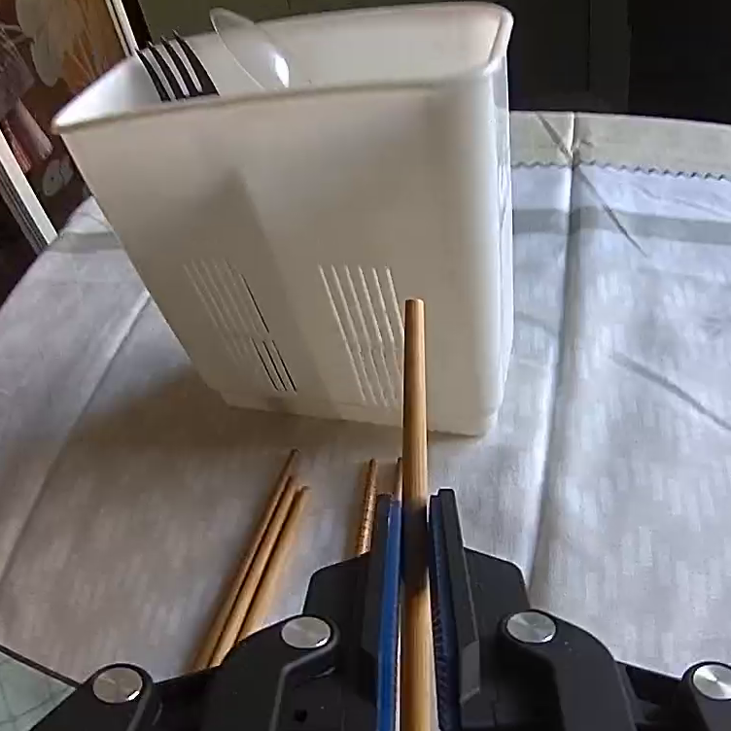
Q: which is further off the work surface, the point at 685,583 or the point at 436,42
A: point at 436,42
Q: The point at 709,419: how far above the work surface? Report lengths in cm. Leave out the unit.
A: 0.0
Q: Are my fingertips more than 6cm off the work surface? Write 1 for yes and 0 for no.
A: 1.
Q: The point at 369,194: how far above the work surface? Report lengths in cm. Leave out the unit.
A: 12.2
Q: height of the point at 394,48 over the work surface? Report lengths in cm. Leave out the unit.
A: 14.4
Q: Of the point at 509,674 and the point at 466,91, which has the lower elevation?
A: point at 509,674
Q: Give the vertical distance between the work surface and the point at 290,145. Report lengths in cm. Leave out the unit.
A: 13.9
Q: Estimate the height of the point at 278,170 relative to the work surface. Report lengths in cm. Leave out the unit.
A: 13.1
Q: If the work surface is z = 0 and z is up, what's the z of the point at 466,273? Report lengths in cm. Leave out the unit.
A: 9.3
